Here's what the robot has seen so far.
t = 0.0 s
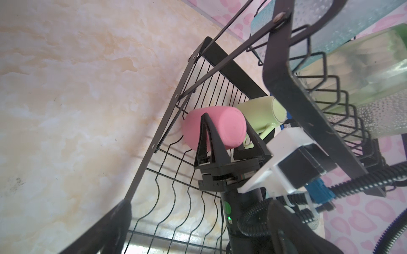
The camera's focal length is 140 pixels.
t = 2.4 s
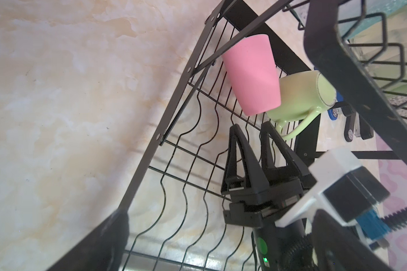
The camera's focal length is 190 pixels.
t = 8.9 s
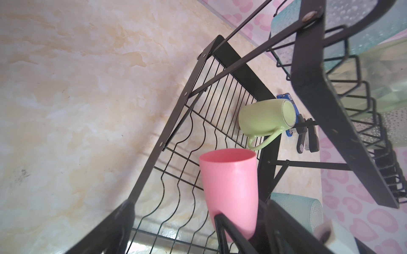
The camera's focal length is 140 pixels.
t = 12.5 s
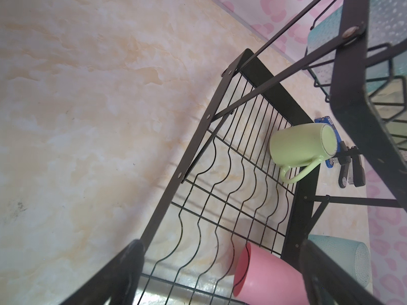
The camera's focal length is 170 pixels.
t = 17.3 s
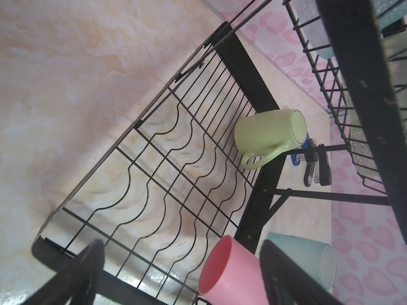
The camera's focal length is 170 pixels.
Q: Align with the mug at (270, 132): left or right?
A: Right.
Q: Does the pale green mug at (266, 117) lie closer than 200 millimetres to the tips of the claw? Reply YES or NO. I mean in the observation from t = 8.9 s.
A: NO.
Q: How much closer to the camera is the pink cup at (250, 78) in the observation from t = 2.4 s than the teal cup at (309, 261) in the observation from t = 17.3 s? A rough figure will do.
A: 67 millimetres.
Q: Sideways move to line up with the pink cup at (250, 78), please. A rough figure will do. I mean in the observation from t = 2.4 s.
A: Right 49 millimetres.
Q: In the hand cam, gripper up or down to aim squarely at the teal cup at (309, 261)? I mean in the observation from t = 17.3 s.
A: Down.
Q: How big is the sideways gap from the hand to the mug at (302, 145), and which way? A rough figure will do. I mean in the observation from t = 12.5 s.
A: Right 156 millimetres.
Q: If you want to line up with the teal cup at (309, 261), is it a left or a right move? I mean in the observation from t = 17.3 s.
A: Right.
